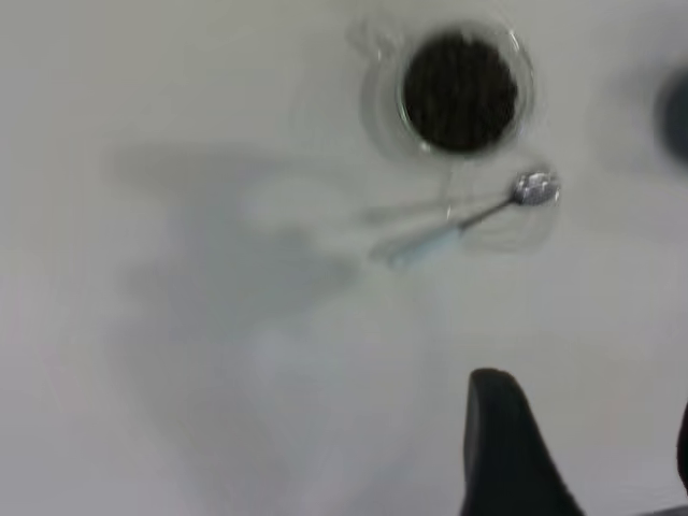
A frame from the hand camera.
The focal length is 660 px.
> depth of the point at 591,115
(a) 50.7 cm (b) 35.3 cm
a
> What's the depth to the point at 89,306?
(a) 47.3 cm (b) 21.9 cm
a
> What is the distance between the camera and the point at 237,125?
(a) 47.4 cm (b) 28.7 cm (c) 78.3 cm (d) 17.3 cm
a
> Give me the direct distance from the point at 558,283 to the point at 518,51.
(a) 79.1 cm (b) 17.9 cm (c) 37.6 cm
b
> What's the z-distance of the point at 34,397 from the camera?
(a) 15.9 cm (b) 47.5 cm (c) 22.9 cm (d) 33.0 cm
b
